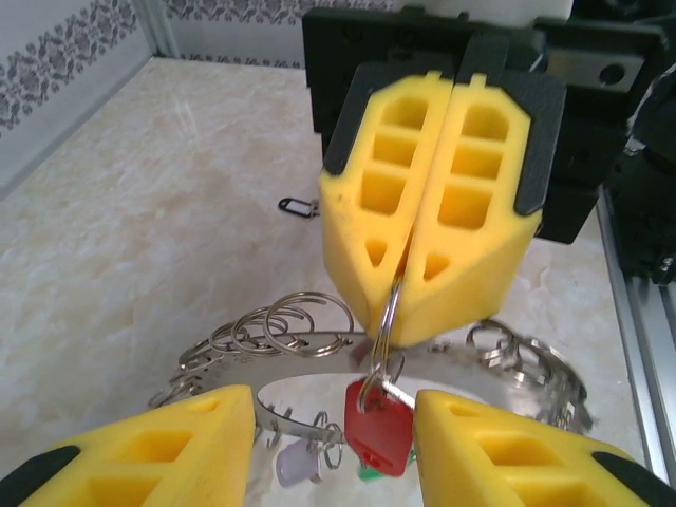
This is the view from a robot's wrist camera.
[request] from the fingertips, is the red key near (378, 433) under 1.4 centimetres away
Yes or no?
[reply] no
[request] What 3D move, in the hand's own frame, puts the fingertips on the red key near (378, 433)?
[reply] right: 1.3 centimetres, then down: 2.4 centimetres, then forward: 1.4 centimetres
